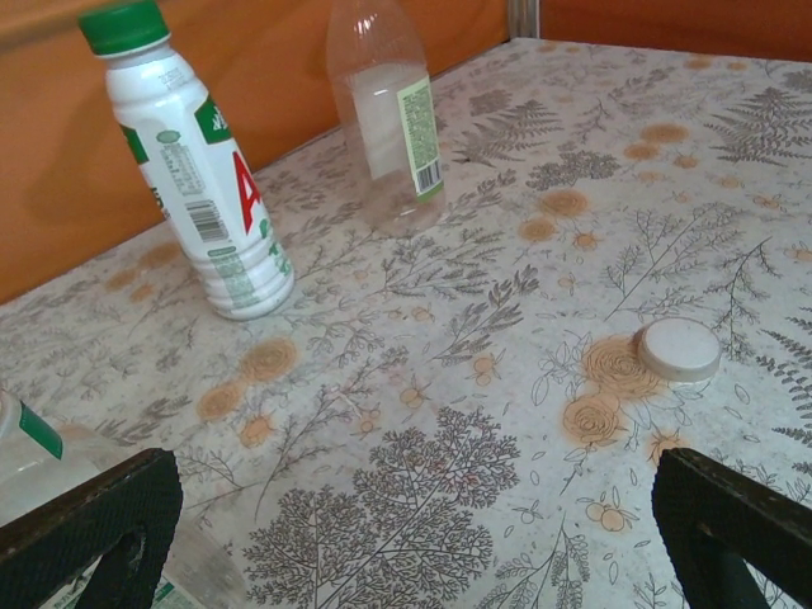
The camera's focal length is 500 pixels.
Operator: If this image loads line by line from the top down, which of the white bottle at (46, 462) or the green cap at (117, 28) appears on screen first?
Robot: the green cap
Operator: After applying np.flipud to the image, which would appear lower, the green cap at (117, 28) or the white bottle at (46, 462)?
Robot: the green cap
Operator: Does the green cap at (117, 28) fail to be nearer the lens than the white bottle at (46, 462)?
Robot: yes
Operator: Would the centre of the photo get closer to the green cap at (117, 28) if the green cap at (117, 28) were nudged slightly rightward?
Robot: yes
Operator: To keep the green cap at (117, 28) in the shot while discarding one half, right or left, which half goes?
Robot: right
